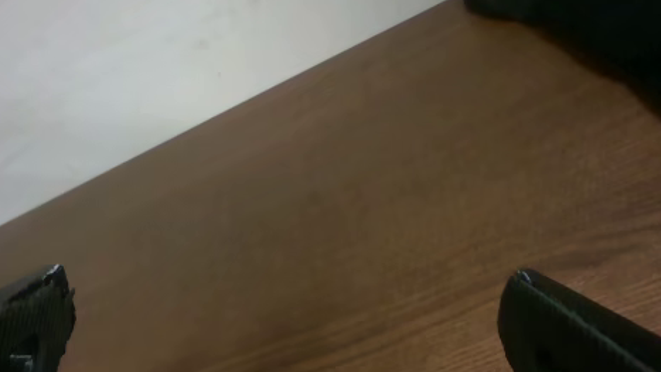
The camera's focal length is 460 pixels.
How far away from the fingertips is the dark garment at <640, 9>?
37.3 centimeters
